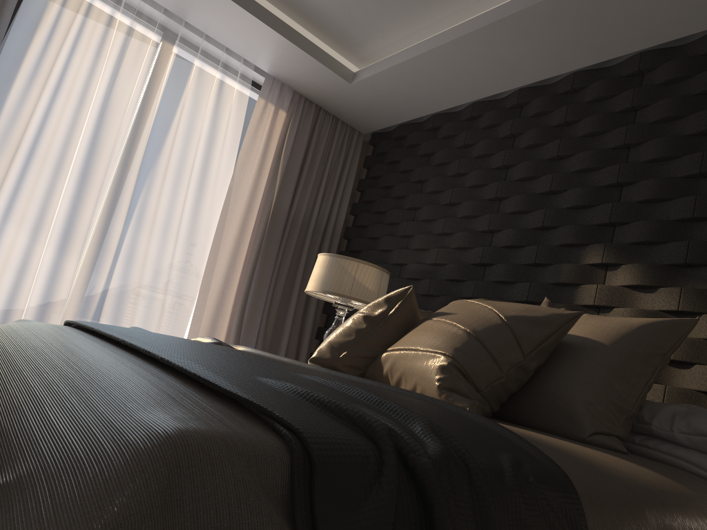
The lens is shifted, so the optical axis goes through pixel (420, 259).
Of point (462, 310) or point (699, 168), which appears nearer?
point (462, 310)

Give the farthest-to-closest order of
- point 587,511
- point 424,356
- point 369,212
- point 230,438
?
1. point 369,212
2. point 424,356
3. point 587,511
4. point 230,438

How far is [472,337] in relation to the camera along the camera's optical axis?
6.13 feet

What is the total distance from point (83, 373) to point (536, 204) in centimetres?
260

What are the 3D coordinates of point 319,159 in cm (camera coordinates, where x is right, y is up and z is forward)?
(-77, 76, 464)

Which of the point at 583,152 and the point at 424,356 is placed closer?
the point at 424,356

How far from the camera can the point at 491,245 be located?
3448 mm

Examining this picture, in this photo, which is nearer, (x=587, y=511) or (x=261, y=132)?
(x=587, y=511)

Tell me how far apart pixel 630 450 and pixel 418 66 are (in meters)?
2.59

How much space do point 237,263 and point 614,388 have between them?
9.70 ft

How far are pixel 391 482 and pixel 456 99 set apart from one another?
3.47 metres

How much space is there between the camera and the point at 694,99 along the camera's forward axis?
2.70 meters

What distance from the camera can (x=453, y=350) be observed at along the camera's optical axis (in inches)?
72.1

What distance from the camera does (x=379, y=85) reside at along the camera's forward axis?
4.05 metres

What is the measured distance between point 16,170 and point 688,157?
11.2 feet

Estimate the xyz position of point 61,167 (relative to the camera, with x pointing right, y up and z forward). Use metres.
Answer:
(-1.98, 0.51, 3.36)

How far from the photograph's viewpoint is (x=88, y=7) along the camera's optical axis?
137 inches

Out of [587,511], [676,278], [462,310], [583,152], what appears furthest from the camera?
[583,152]

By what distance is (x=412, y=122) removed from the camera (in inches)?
182

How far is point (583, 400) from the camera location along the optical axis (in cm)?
180

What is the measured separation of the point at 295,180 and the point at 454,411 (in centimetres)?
343

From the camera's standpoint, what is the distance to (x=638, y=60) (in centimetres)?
299

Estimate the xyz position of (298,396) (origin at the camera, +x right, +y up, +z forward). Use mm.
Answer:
(-189, -214, 943)
